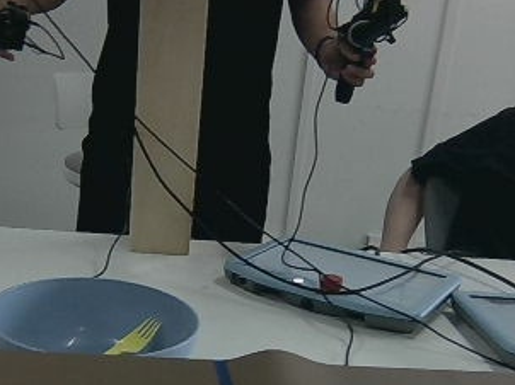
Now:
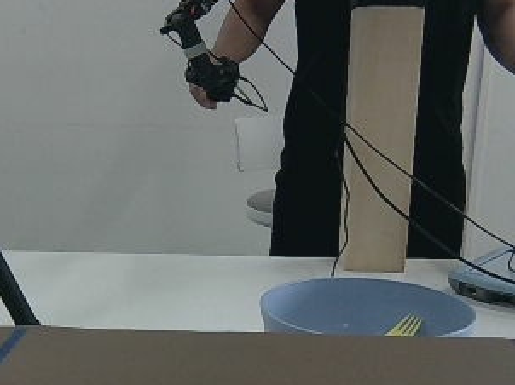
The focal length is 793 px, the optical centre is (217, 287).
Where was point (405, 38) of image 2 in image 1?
[188, 24]
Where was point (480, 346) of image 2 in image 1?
[178, 371]
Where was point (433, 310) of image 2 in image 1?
[169, 316]
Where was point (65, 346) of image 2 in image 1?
out of view
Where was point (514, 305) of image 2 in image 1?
[278, 298]
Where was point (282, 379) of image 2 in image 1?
out of view
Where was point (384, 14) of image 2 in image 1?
out of view
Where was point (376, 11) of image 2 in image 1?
out of view
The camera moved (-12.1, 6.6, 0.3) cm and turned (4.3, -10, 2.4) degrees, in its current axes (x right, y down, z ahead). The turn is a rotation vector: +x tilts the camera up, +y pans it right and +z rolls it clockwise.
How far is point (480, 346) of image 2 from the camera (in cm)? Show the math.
In image 1: (178, 371)
Lens distortion: small
With the camera's turn undone = (178, 371) rotated by (-4.3, 10, -2.4) degrees = (322, 431)
Parallax in x = 322 - 480 = -158 px
Pixels from centre = 322 - 217 = 105 px
Depth = (focal length * move right - pixels from centre * move ahead) / parallax = (793 * (-12.1) - 105 * 0.3) / (-158) = (-9595.3 - 31.5) / (-158) = -9626.8 / (-158) = 60.9 cm
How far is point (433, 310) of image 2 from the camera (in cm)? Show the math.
In image 1: (169, 316)
Lens distortion: small
With the camera's turn undone = (169, 316) rotated by (-4.3, 10, -2.4) degrees = (311, 375)
Parallax in x = 311 - 433 = -122 px
Pixels from centre = 311 - 217 = 94 px
Depth = (focal length * move right - pixels from centre * move ahead) / parallax = (793 * (-12.1) - 94 * 0.3) / (-122) = (-9595.3 - 28.2) / (-122) = -9623.5 / (-122) = 78.9 cm
